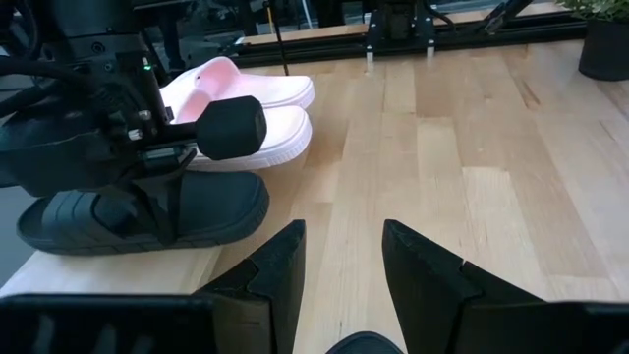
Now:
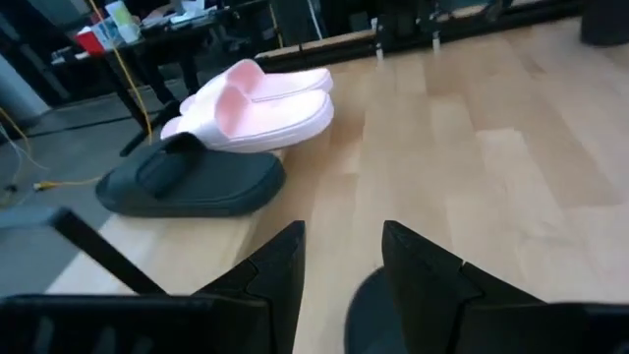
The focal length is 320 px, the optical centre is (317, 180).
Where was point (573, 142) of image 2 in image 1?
[562, 193]
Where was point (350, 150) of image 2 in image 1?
[328, 172]
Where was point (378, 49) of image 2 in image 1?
[369, 52]
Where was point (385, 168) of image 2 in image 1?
[363, 200]
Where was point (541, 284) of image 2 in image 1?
out of view
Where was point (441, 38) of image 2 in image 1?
[436, 47]
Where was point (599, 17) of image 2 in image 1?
[601, 49]
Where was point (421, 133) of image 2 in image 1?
[405, 160]
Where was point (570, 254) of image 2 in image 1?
hidden
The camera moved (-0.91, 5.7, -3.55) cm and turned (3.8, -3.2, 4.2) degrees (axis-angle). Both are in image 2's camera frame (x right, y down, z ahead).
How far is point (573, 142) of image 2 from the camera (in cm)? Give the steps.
In image 1: (562, 193)
Lens distortion: small
With the camera's turn undone = (562, 193) rotated by (-3.8, 3.2, -4.2) degrees = (594, 196)
Disparity in y = 196 − 142 = 54 px
Pixels from centre = 196 − 180 = 16 px
Depth = (focal length × move down − pixels from centre × move ahead) ÷ disparity = (320 × 5.7 − 16 × (-3.55)) ÷ 54 = (1824 − (-56.8)) ÷ 54 = 1880.8 ÷ 54 = 34.8 cm
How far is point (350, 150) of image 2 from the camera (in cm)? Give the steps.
In image 1: (328, 172)
Lens distortion: small
With the camera's turn undone = (328, 172) rotated by (-3.8, 3.2, -4.2) degrees = (346, 192)
Disparity in y = 192 − 150 = 42 px
Pixels from centre = 192 − 180 = 12 px
Depth = (focal length × move down − pixels from centre × move ahead) ÷ disparity = (320 × 5.7 − 12 × (-3.55)) ÷ 42 = (1824 − (-42.6)) ÷ 42 = 1866.6 ÷ 42 = 44.4 cm
